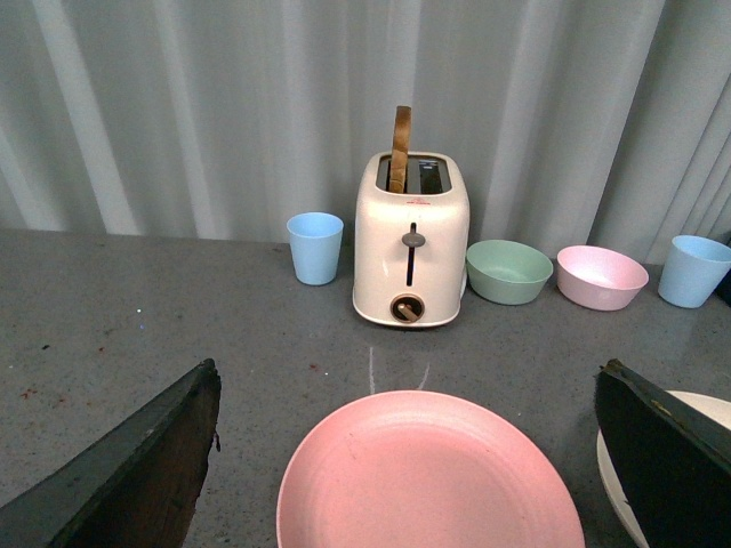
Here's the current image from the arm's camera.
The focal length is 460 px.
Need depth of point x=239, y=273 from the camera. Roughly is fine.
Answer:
0.67 m
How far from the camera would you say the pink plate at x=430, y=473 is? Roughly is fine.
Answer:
0.40 m
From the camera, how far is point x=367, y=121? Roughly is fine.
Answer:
0.66 m
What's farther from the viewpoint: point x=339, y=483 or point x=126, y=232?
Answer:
point x=126, y=232
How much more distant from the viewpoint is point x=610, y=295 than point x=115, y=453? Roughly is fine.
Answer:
0.53 m
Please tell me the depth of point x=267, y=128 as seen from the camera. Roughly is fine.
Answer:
0.67 m
